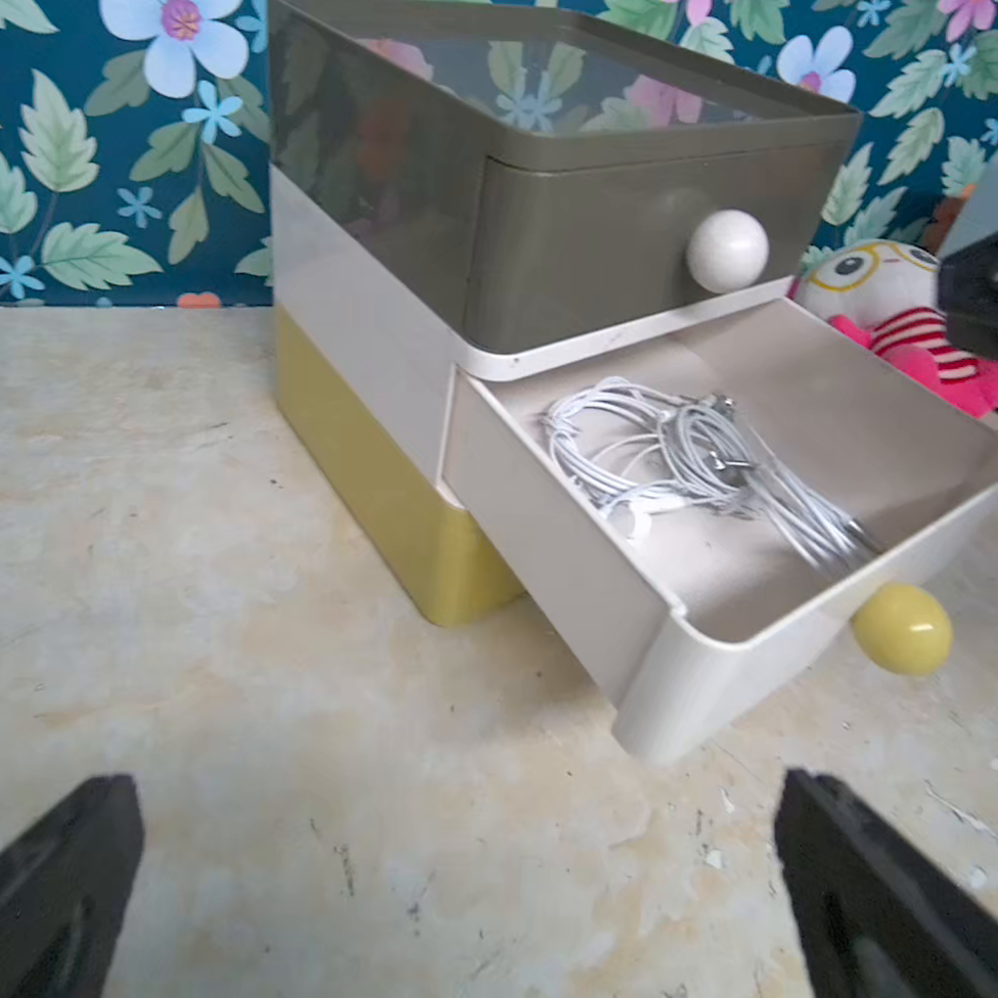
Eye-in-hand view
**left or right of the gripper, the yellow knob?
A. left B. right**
B. right

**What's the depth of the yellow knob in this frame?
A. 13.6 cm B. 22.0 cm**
B. 22.0 cm

